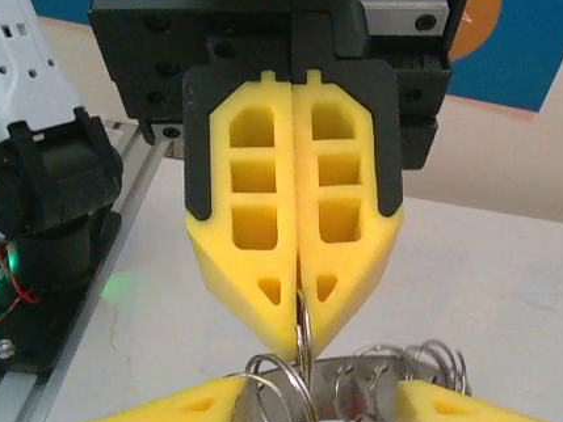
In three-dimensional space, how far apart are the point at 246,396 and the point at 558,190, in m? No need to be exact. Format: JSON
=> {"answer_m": 0.80}
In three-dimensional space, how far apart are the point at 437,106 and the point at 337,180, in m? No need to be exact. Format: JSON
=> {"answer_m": 0.06}
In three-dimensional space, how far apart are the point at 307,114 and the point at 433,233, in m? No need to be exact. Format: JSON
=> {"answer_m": 0.53}
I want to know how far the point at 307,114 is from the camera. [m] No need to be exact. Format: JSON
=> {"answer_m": 0.12}
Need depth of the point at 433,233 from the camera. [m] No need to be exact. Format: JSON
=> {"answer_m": 0.62}
